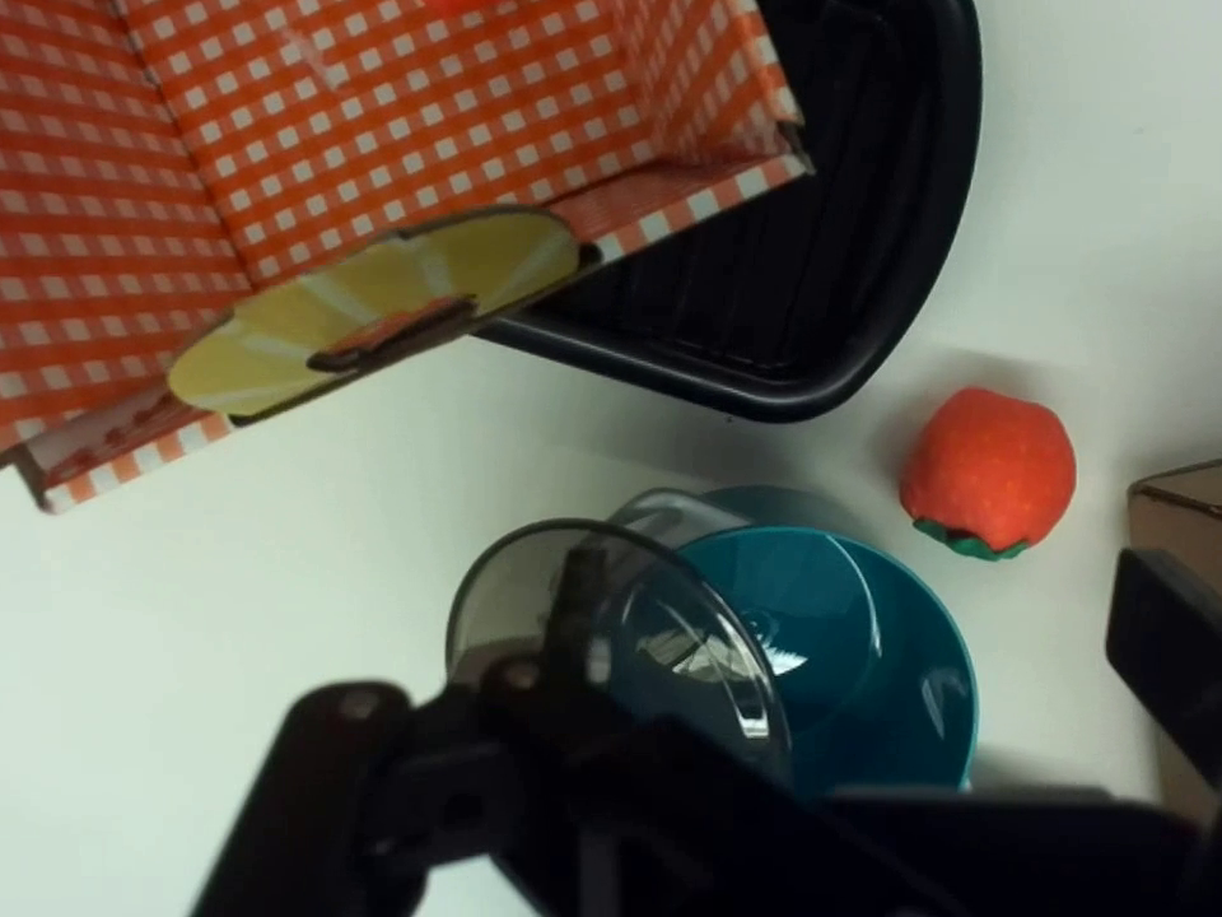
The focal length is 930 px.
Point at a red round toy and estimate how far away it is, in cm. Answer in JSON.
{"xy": [992, 464], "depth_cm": 28.5}
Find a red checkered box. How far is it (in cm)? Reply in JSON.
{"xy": [404, 154], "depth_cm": 27.3}
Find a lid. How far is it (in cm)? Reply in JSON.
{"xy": [661, 648], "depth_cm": 24.2}
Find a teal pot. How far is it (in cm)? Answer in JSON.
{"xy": [894, 648], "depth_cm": 31.6}
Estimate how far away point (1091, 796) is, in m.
0.098
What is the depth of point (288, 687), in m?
0.341
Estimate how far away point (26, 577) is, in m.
0.332
